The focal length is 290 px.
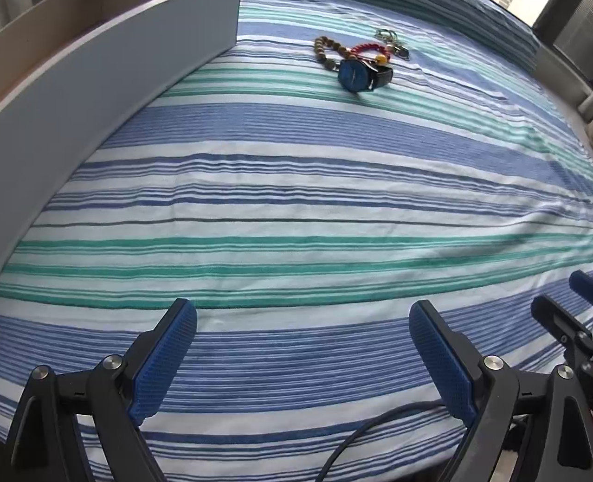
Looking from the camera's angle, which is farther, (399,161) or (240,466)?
(399,161)

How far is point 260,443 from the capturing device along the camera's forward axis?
0.462 ft

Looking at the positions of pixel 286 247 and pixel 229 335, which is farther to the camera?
pixel 286 247

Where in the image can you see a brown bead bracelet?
(326, 51)

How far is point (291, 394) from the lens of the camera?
0.158 meters

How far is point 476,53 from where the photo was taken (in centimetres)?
46.3

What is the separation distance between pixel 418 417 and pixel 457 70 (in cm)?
51.8

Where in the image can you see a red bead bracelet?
(365,51)

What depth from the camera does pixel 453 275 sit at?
8.32 inches

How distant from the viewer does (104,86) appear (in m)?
0.167

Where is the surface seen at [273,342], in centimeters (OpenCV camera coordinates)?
(-1.4, 6.3, 17.0)

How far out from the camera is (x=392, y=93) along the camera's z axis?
30.0 centimetres

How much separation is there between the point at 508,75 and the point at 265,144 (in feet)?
2.215

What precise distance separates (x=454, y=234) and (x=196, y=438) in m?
0.253

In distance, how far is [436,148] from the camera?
27.1cm

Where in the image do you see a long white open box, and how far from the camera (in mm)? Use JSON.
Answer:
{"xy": [86, 70], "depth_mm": 140}

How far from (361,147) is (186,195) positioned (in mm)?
160

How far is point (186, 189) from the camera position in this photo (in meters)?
0.198

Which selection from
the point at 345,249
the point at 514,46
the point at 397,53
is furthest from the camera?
the point at 514,46

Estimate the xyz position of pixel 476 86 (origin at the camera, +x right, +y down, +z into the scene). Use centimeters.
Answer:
(31.4, -26.3, 37.1)
